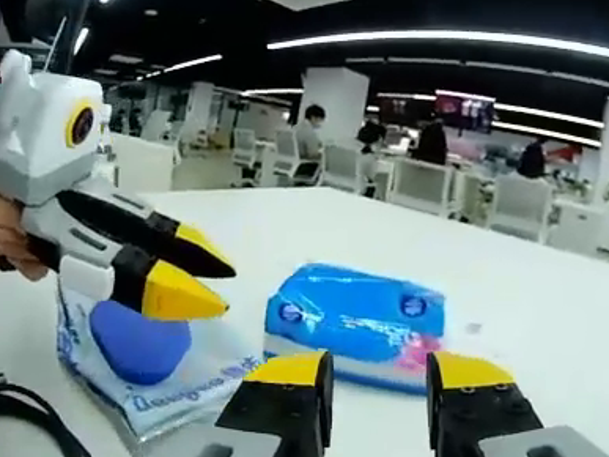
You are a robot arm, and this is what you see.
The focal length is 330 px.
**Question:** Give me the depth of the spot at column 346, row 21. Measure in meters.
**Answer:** 3.81 meters

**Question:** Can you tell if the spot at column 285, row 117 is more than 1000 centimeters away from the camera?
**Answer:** Nope

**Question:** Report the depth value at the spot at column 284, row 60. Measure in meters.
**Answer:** 4.82 meters

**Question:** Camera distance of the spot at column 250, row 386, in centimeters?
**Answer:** 9 centimeters

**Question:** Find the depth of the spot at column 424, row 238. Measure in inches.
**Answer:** 26 inches

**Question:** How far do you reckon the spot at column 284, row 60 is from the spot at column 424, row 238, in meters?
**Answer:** 4.97 meters

